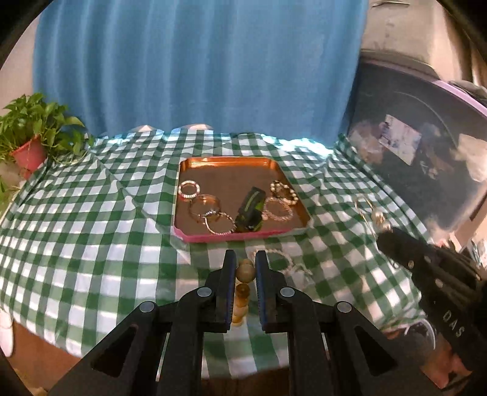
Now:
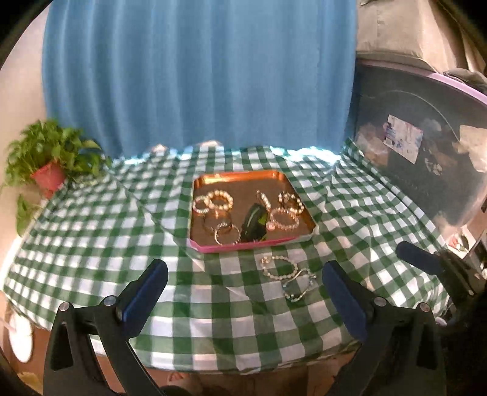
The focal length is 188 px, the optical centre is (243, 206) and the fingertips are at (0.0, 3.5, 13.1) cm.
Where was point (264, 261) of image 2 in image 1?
[256, 255]
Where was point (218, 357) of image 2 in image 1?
[208, 361]
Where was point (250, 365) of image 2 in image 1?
[244, 370]
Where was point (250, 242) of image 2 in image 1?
[241, 233]
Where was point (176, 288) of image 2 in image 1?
[158, 282]
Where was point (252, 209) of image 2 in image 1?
[251, 193]
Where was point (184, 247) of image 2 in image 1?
[168, 235]
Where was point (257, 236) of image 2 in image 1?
[252, 224]
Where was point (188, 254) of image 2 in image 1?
[172, 244]
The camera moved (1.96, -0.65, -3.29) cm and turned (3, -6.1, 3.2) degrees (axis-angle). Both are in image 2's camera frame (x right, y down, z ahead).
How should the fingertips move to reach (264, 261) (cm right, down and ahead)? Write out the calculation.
Same point in image 1: (256, 255)
Lens distortion: small
With the camera's turn undone = (256, 255) rotated by (-3, 6.1, -3.2) degrees = (280, 265)
Disparity in x = 280 - 264 = 16 px
Pixels from centre = 280 - 243 = 37 px
Depth = (focal length * move right - pixels from centre * move ahead) / disparity = (188 * 1.96 - 37 * (-3.29)) / 16 = (368.48 - (-121.73)) / 16 = 490.21 / 16 = 30.6 cm
Right of the camera ~ 3.4 cm
Down from the camera ~ 9.4 cm
Offset = (right, down, depth) - fingertips = (3.4, 9.4, 30.6) - (0.0, 3.5, 13.1) = (3.4, 5.9, 17.5) cm
Would closing now pinch that exact spot? no
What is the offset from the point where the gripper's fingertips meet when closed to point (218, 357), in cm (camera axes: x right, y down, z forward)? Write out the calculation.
Same point in image 1: (208, 361)
Lens distortion: too large to triangulate
Estimated depth ~ 18.4 cm
Right of the camera ~ -3.4 cm
Down from the camera ~ 19.7 cm
Offset = (right, down, depth) - fingertips = (-3.4, 19.7, 18.4) - (0.0, 3.5, 13.1) = (-3.4, 16.2, 5.3) cm
Would closing now pinch that exact spot? no
